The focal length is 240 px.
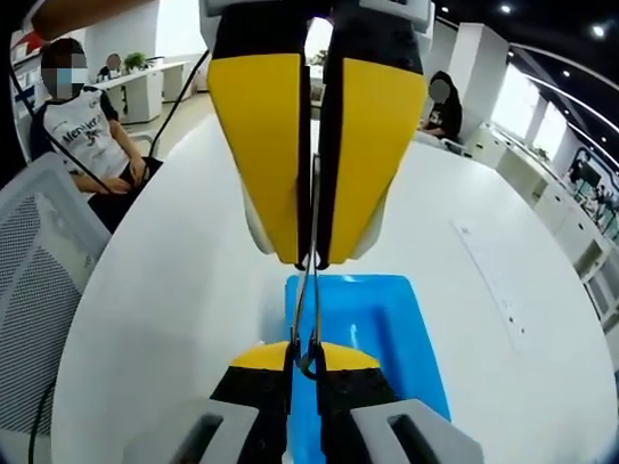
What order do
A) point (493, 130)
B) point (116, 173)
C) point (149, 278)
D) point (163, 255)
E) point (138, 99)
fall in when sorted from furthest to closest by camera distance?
point (493, 130)
point (138, 99)
point (116, 173)
point (163, 255)
point (149, 278)

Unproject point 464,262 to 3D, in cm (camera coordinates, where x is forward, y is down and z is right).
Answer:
(33.8, 5.0, 25.7)

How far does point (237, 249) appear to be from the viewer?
0.939ft

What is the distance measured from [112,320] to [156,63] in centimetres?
446.5

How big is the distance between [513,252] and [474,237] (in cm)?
13.0

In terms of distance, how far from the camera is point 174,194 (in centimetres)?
34.2

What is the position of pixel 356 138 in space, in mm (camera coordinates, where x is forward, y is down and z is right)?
(48, -20, 10)

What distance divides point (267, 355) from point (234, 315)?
0.486 ft

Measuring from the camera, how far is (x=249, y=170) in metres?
0.047

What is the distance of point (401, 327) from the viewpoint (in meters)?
0.214

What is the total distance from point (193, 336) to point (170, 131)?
2.789 meters

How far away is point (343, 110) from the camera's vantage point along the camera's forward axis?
46mm

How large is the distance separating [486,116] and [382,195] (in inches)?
183.68

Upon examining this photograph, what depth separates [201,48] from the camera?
9.507 ft

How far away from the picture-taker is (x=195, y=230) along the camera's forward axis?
0.296 meters

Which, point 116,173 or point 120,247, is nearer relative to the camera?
point 120,247

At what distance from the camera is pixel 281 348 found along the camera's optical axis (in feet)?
0.319

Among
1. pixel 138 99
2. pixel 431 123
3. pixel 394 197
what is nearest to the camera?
pixel 394 197

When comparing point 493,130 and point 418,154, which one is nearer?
point 418,154

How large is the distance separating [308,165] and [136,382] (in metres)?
0.238

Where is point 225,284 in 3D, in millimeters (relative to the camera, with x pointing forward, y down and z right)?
(247, 57, -92)

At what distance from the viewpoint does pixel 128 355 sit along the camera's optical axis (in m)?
0.160
